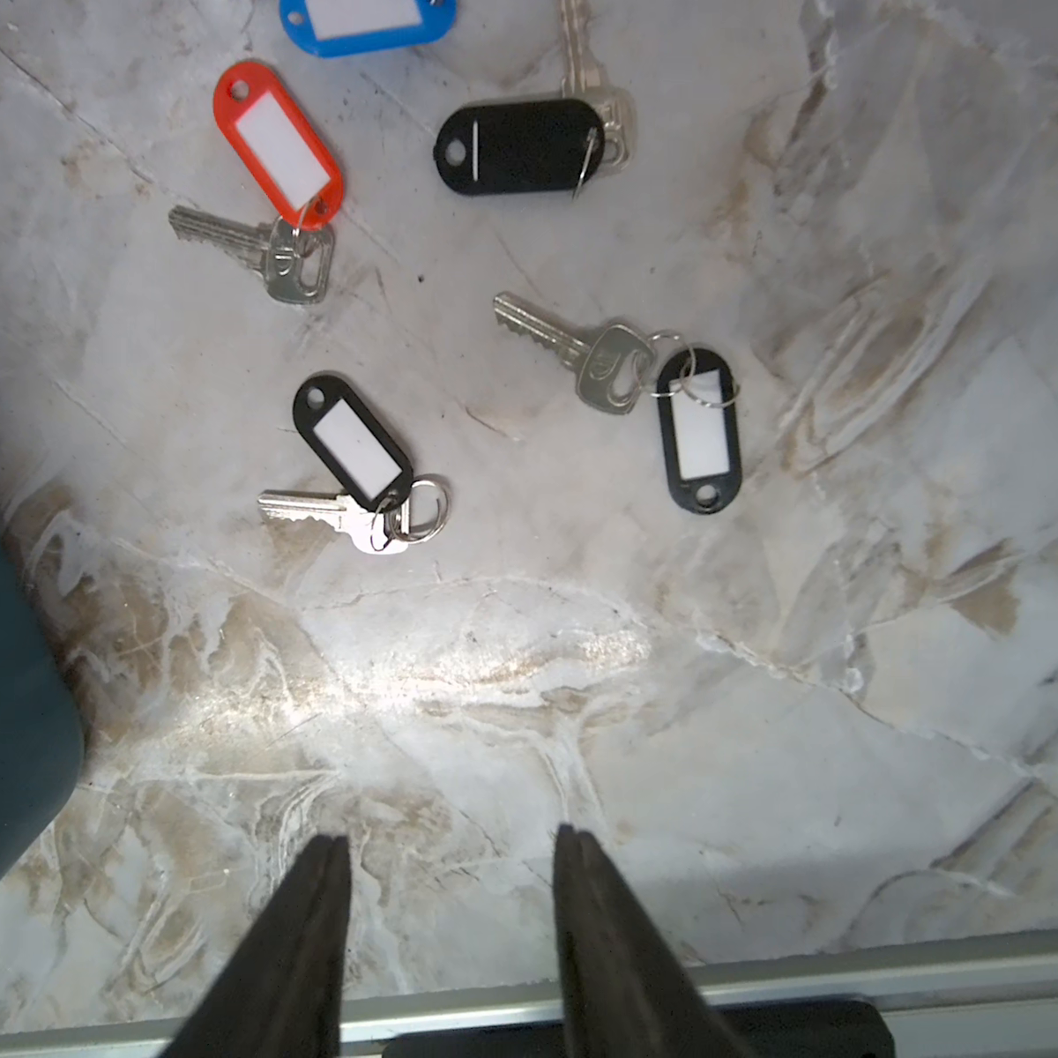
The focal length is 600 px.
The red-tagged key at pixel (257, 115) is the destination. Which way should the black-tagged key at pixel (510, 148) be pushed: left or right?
Left.
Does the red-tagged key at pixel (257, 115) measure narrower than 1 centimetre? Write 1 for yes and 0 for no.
0
